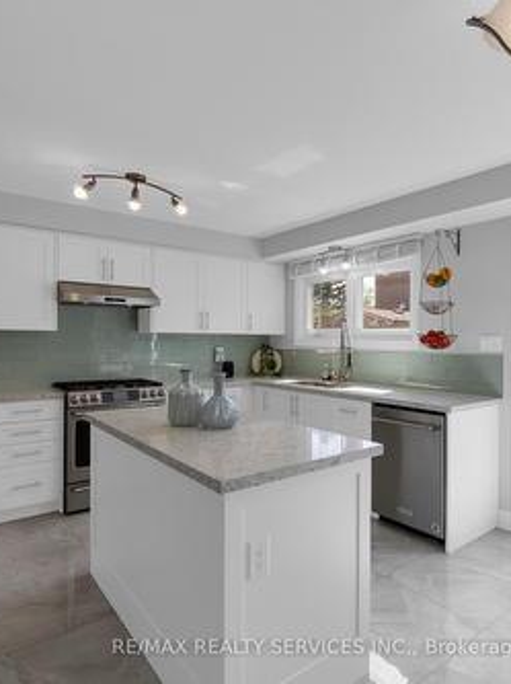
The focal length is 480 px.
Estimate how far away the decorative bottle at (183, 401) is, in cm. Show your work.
Edge pixels: (185, 367), (185, 427)
Real size: about 26.8 cm
Size in the image = 427 - 367 = 60 px
Depth = focal length * real size / size in the image = 480 * 26.8 / 60 = 214.4 cm
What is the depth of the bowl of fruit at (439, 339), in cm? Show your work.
Edge pixels: (418, 338), (455, 340)
Real size: about 28.7 cm
Size in the image = sqrt((455 - 418)^2 + (340 - 338)^2) = 37 px
Depth = focal length * real size / size in the image = 480 * 28.7 / 37 = 372.3 cm
